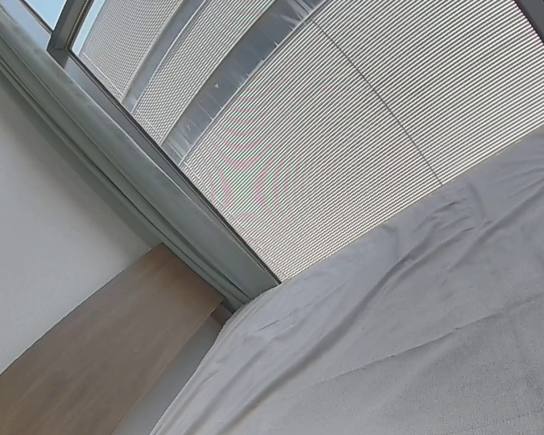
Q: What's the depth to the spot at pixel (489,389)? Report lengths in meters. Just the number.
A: 0.234
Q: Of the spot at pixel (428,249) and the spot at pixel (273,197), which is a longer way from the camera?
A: spot at pixel (273,197)
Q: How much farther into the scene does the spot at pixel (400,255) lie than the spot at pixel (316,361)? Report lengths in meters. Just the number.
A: 0.148
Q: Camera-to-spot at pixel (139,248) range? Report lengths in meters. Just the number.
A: 1.397
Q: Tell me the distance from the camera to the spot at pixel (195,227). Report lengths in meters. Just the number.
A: 1.310
